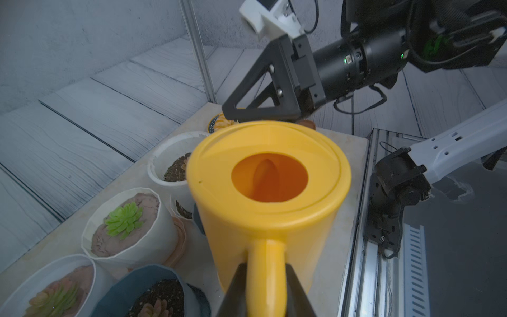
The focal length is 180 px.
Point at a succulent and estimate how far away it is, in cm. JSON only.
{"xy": [122, 221], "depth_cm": 32.0}
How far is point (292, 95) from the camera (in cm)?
16.5
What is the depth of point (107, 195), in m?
0.516
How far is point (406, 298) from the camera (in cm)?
33.0
